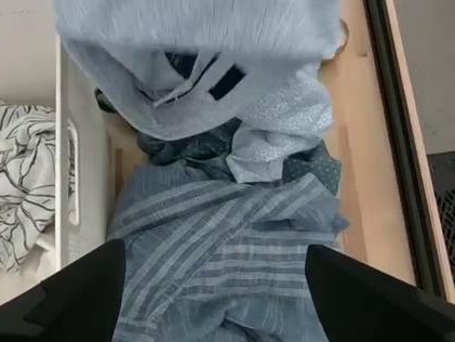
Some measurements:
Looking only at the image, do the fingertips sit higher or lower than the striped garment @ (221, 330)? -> higher
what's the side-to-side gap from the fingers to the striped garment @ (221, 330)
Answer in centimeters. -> 2.5cm right
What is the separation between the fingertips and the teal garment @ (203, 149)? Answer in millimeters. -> 289mm
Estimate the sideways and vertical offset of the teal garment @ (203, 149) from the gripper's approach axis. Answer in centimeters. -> 0.9cm right, 3.2cm down
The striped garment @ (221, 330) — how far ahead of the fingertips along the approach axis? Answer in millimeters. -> 182mm
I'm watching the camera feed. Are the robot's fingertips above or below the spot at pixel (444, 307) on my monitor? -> above
